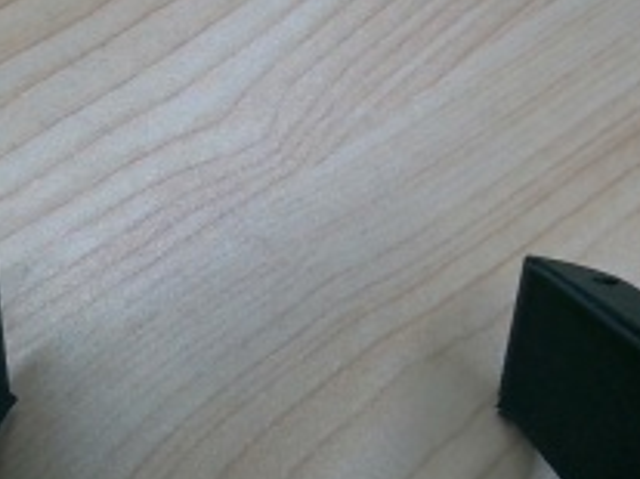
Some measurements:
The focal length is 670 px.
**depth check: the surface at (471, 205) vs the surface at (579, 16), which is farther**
The surface at (579, 16)

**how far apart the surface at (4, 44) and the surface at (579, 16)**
11.9 centimetres

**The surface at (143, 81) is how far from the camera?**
12.9 centimetres

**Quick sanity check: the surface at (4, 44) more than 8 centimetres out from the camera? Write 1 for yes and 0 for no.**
1

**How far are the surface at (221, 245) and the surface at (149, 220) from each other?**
1.3 centimetres

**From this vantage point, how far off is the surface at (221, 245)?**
11.4 centimetres

